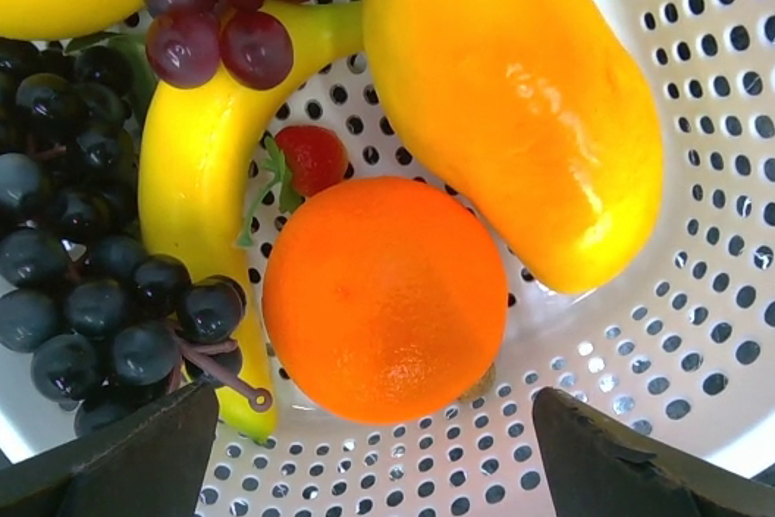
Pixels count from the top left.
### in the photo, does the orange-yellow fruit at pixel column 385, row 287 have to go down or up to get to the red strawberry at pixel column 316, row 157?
Up

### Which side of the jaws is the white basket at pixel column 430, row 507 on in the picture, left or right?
Right

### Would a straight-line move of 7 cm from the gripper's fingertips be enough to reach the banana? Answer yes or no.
No

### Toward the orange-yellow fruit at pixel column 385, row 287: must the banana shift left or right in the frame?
Right

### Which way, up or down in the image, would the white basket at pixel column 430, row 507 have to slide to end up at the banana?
Up

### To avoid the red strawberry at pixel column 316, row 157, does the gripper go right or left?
Right

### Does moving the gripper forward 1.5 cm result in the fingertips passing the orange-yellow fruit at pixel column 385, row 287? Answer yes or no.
No

